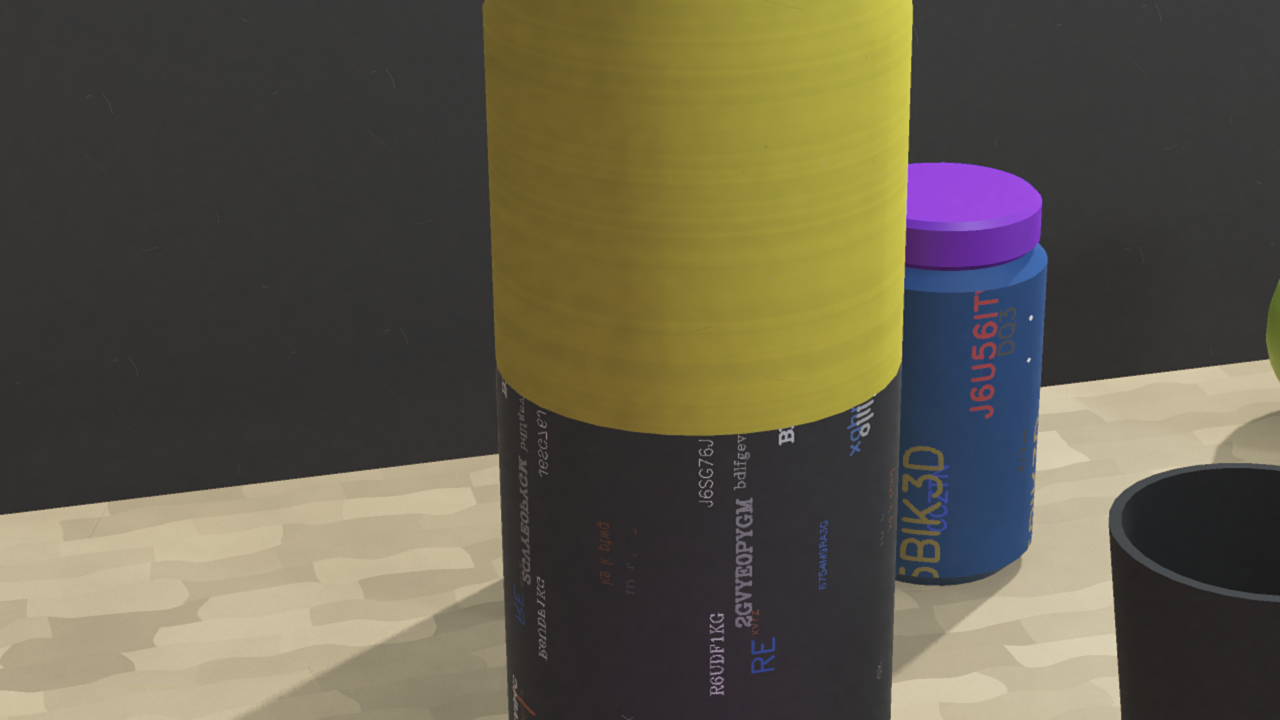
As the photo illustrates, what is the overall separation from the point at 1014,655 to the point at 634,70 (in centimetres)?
31.1

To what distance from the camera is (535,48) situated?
0.49 m

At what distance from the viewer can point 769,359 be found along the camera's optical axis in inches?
19.68

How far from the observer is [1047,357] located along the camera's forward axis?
3.389 feet

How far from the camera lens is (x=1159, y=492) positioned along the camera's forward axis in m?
0.62

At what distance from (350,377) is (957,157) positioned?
0.829 ft

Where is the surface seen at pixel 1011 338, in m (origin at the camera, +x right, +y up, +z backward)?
(0.109, 0.006, -0.738)

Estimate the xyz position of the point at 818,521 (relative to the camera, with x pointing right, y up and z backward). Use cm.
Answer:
(3.7, -3.3, -52.0)

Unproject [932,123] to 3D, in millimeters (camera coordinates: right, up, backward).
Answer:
(114, 92, -979)

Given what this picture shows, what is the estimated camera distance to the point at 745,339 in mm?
497

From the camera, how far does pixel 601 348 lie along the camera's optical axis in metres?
0.50

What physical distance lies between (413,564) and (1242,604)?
302 millimetres

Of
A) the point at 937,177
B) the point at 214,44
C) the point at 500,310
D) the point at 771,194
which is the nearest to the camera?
the point at 771,194

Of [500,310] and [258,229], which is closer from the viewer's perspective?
[500,310]

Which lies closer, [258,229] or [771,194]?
[771,194]

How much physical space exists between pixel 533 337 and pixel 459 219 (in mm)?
434

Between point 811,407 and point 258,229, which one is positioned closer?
point 811,407

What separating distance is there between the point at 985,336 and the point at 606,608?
24.2cm

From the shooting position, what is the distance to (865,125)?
1.620 ft

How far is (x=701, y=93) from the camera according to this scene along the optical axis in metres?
0.48

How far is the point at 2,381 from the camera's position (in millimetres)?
920

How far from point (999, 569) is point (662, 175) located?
0.32 m

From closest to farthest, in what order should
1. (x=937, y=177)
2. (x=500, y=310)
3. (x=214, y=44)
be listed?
1. (x=500, y=310)
2. (x=937, y=177)
3. (x=214, y=44)
